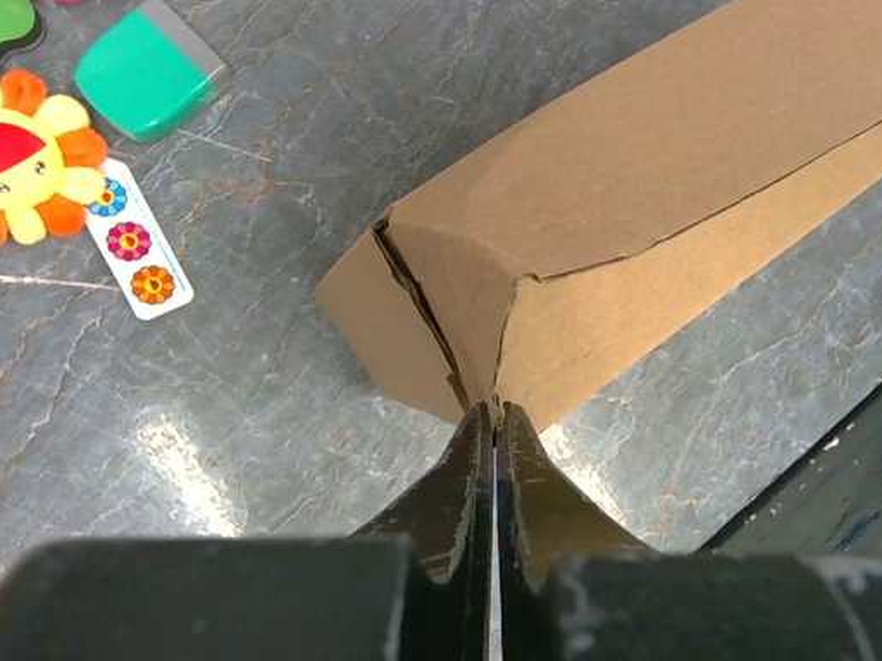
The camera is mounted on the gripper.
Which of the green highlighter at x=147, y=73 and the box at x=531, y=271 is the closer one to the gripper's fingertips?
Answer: the box
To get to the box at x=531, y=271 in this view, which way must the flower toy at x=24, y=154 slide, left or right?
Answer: right
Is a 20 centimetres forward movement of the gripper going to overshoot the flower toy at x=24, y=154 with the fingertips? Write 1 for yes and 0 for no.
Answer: 1
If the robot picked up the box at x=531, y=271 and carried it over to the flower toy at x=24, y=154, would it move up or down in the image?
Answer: up
